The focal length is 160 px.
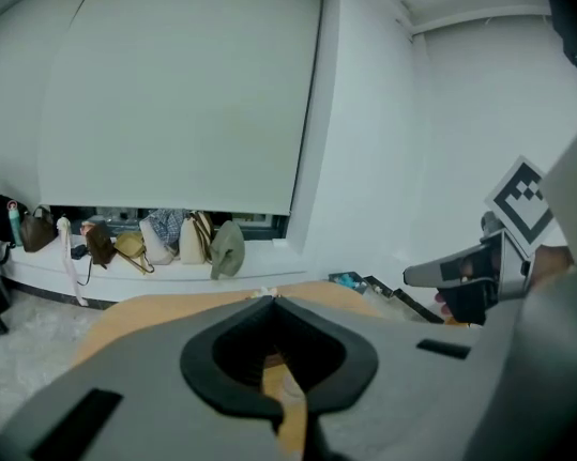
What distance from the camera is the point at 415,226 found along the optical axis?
1325mm

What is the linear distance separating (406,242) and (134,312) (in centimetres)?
191.7

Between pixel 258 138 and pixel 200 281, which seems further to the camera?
pixel 258 138

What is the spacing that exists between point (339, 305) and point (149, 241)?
2.850 feet

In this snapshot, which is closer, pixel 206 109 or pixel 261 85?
pixel 206 109

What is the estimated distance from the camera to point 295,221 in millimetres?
1088

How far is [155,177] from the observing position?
0.659 metres

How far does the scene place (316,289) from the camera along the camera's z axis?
67.1 cm

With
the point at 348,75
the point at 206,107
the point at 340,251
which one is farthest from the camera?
the point at 340,251

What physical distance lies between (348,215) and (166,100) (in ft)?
4.210

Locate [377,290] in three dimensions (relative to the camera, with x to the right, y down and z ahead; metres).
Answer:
(0.859, 0.582, 1.442)

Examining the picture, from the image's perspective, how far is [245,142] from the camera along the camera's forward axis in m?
0.813

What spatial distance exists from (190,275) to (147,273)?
210mm

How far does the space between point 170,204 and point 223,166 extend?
364 millimetres

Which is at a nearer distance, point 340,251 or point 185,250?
point 185,250

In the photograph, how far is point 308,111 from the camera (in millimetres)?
918

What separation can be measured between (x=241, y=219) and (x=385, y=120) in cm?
135.6

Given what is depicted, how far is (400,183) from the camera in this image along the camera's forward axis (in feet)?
4.161

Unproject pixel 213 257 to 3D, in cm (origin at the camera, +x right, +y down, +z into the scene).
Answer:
(-37.1, 13.8, 75.3)

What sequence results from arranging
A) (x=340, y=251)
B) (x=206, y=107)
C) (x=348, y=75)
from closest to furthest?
(x=206, y=107), (x=348, y=75), (x=340, y=251)

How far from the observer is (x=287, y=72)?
74.2 cm

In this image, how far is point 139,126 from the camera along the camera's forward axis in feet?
1.717

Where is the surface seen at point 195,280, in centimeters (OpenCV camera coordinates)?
(-47.7, 26.9, 74.6)
